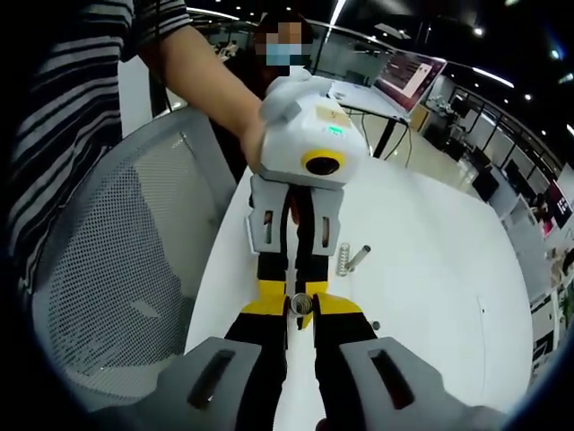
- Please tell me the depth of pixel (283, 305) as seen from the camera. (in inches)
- 3.7 in
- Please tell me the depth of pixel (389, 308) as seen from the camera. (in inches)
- 9.4 in
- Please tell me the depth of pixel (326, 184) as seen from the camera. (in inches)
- 6.0 in
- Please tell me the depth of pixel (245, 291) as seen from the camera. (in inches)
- 9.0 in
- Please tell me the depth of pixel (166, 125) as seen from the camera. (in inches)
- 7.6 in
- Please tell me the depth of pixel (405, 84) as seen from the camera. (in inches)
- 17.9 in
